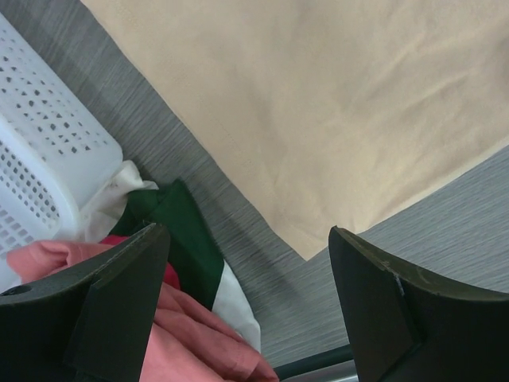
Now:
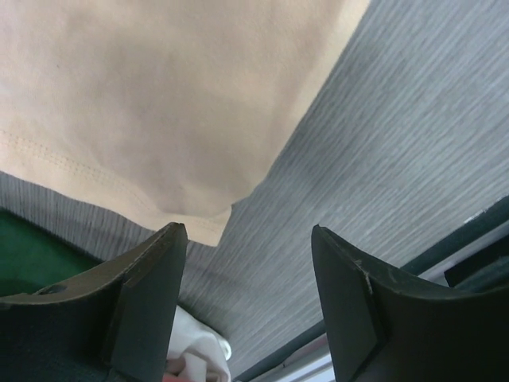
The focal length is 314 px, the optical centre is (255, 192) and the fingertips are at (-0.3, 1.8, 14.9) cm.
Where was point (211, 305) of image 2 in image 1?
[263, 305]
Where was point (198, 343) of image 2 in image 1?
[246, 327]
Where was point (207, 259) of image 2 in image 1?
[289, 268]
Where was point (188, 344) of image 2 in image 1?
[241, 324]
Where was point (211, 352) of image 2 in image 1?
[252, 339]
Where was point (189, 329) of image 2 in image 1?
[248, 314]
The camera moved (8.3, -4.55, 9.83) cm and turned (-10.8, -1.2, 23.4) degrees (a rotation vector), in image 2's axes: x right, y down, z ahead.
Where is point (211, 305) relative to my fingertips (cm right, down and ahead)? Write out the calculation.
Match in image 1: (263, 305)
Lens distortion: small
With the camera's turn undone = (263, 305) rotated by (10.8, 1.2, -23.4) degrees = (300, 230)
Parallax in x = 300 - 211 = 89 px
Pixels from centre = 300 - 255 = 45 px
Depth = (focal length * move right - pixels from centre * move ahead) / parallax = (314 * 8.3 - 45 * 9.83) / 89 = (2606.2 - 442.35) / 89 = 2163.85 / 89 = 24.3 cm
Right of the camera = (x - centre x) * depth / focal length = (211 - 255) * 24.3 / 314 = -3.4 cm
Down from the camera = (y - centre y) * depth / focal length = (305 - 192) * 24.3 / 314 = 8.7 cm
Offset = (right, down, depth) - fingertips = (-3.4, 8.7, 24.3) - (-0.3, 1.8, 14.9) = (-3.1, 6.9, 9.4) cm
Between the fingers? no
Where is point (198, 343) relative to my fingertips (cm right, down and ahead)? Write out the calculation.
Match in image 1: (246, 327)
Lens distortion: small
With the camera's turn undone = (246, 327) rotated by (10.8, 1.2, -23.4) degrees = (292, 255)
Parallax in x = 292 - 198 = 94 px
Pixels from centre = 292 - 255 = 37 px
Depth = (focal length * move right - pixels from centre * move ahead) / parallax = (314 * 8.3 - 37 * 9.83) / 94 = (2606.2 - 363.71) / 94 = 2242.49 / 94 = 23.9 cm
Right of the camera = (x - centre x) * depth / focal length = (198 - 255) * 23.9 / 314 = -4.3 cm
Down from the camera = (y - centre y) * depth / focal length = (343 - 192) * 23.9 / 314 = 11.5 cm
Offset = (right, down, depth) - fingertips = (-4.3, 11.5, 23.9) - (-0.3, 1.8, 14.9) = (-4.0, 9.7, 9.0) cm
Between the fingers? no
